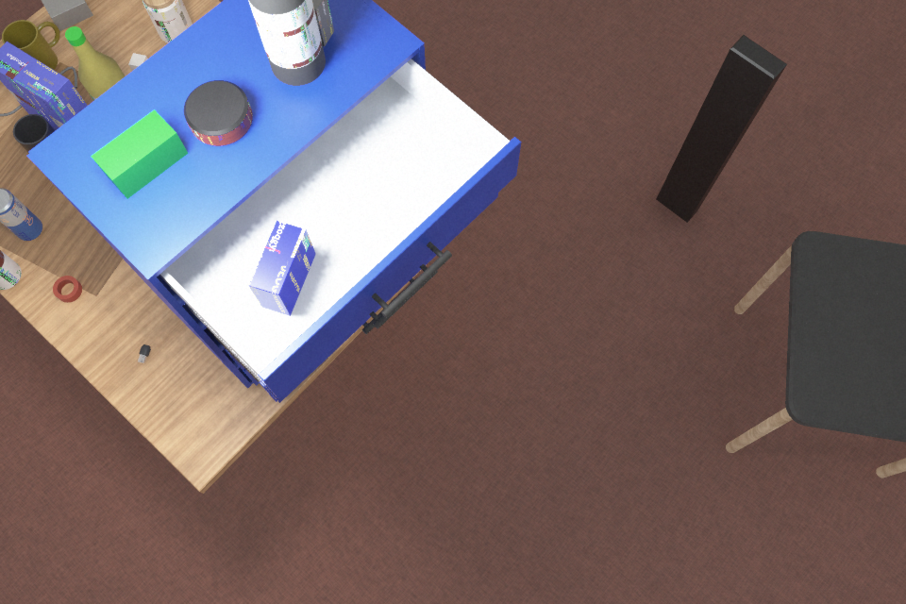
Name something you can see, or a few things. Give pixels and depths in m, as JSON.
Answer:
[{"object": "box", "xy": [39, 87], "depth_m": 1.598}]

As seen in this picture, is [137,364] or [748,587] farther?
[748,587]

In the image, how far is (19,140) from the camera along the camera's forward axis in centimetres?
170.5

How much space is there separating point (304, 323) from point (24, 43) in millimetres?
1128

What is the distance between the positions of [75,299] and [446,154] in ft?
2.814

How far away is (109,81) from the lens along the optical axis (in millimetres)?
1627

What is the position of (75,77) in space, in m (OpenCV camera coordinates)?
(-0.809, -0.480, 1.846)

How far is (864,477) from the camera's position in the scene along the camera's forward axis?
2.183m

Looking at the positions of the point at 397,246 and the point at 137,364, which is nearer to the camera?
the point at 397,246

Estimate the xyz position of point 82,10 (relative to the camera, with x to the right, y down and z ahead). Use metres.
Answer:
(-0.807, -0.635, 1.880)

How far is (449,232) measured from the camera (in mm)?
1210

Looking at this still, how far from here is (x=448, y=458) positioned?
86.57 inches

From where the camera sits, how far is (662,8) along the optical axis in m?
2.669

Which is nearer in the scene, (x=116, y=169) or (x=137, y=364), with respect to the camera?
(x=116, y=169)

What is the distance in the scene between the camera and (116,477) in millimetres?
2182

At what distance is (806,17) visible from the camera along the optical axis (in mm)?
2658

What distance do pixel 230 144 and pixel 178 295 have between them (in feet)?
0.733

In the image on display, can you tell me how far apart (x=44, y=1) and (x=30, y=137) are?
336mm
